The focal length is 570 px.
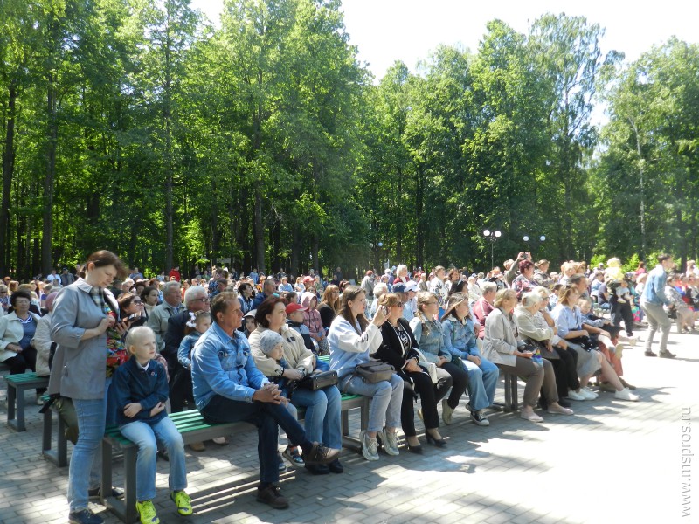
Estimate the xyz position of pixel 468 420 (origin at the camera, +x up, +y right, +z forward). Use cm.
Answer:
(-186, 140, 670)

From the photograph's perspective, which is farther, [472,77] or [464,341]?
[472,77]

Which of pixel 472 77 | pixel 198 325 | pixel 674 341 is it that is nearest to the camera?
pixel 198 325

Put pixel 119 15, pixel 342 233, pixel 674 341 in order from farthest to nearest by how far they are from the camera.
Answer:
1. pixel 342 233
2. pixel 119 15
3. pixel 674 341

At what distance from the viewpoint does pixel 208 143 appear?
89.2 ft

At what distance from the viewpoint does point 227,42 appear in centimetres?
2827

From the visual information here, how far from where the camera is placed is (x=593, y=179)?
128 ft

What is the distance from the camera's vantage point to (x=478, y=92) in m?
39.1

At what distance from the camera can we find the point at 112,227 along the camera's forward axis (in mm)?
27156

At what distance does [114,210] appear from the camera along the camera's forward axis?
1086 inches

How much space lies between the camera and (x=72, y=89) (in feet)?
82.4

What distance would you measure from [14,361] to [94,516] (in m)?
4.37

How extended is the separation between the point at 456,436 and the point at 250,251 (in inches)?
1308

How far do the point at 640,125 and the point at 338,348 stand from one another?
38048mm

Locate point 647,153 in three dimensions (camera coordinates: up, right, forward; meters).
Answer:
(7.14, 19.54, 37.44)

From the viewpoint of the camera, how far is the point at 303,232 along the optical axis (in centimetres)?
3553

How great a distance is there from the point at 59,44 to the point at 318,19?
14.4 metres

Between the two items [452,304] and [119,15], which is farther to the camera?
[119,15]

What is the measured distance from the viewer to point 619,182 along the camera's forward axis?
3769 cm

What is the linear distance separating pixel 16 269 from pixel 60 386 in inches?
1649

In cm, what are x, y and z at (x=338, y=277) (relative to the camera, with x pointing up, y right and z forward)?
(-88, -63, 3278)

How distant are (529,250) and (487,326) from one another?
31.8 metres
